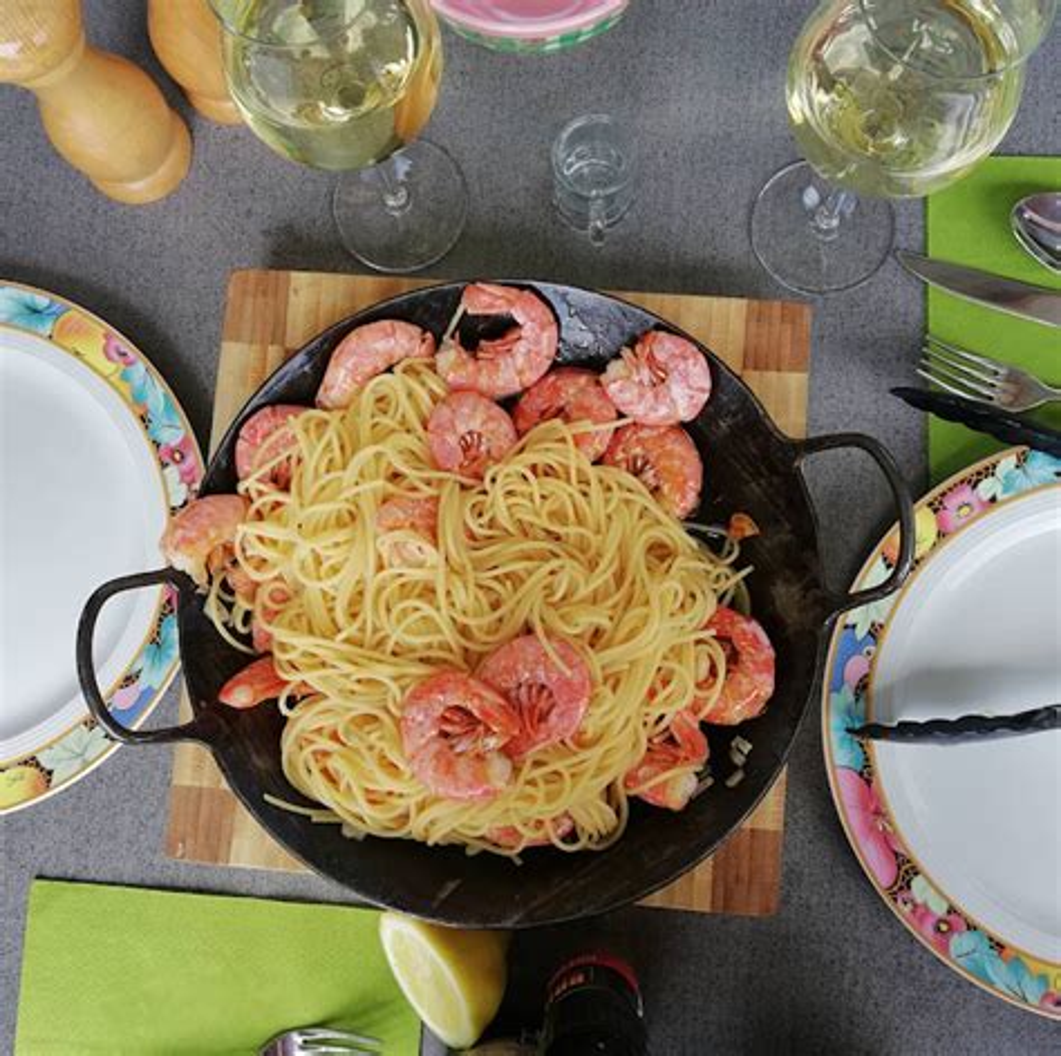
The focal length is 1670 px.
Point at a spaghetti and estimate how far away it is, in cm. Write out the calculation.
Position in the image: (464, 614)
Endpoints: (245, 524), (710, 703)
Apparent size = sqrt((710 - 245)**2 + (703 - 524)**2) = 498 px
Physical size ~ 22.4 cm
Depth = focal length * physical size / apparent size = 1670 * 22.4 / 498 = 75.1 cm
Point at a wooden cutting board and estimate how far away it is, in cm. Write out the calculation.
Position in the image: (332, 298)
Endpoints: (426, 285), (645, 902)
Apparent size = sqrt((645 - 426)**2 + (902 - 285)**2) = 655 px
Physical size ~ 31.5 cm
Depth = focal length * physical size / apparent size = 1670 * 31.5 / 655 = 80.3 cm
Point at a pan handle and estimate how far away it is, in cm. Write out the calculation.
Position in the image: (903, 508)
Endpoints: (858, 432), (878, 600)
Apparent size = sqrt((878 - 858)**2 + (600 - 432)**2) = 169 px
Physical size ~ 7.0 cm
Depth = focal length * physical size / apparent size = 1670 * 7.0 / 169 = 69.2 cm
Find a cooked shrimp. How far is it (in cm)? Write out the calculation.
Position in the image: (506, 350)
Endpoints: (457, 388), (542, 300)
Apparent size = sqrt((542 - 457)**2 + (388 - 300)**2) = 122 px
Physical size ~ 5.5 cm
Depth = focal length * physical size / apparent size = 1670 * 5.5 / 122 = 75.3 cm
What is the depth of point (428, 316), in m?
0.763
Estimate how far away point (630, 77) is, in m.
0.850
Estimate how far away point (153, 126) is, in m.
0.812
